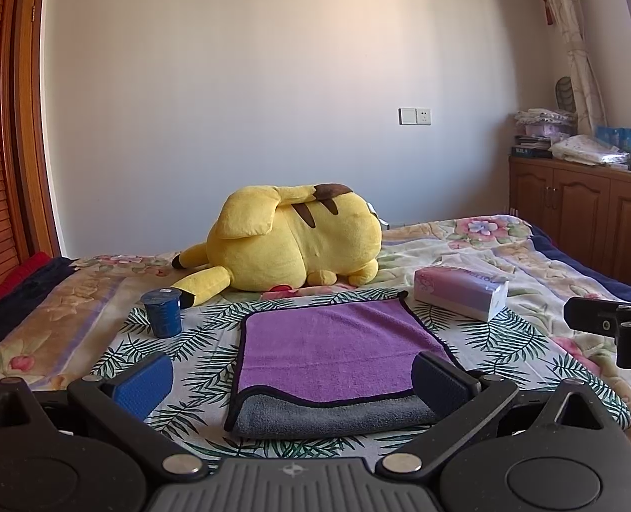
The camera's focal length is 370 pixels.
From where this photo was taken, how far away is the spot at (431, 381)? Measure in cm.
11.7 centimetres.
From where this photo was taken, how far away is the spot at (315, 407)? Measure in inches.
About 14.9 inches.
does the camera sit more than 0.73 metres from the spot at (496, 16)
yes
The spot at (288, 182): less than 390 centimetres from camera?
yes
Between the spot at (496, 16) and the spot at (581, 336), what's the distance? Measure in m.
It comes to 1.983 metres.
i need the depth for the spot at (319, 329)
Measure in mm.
571 millimetres.
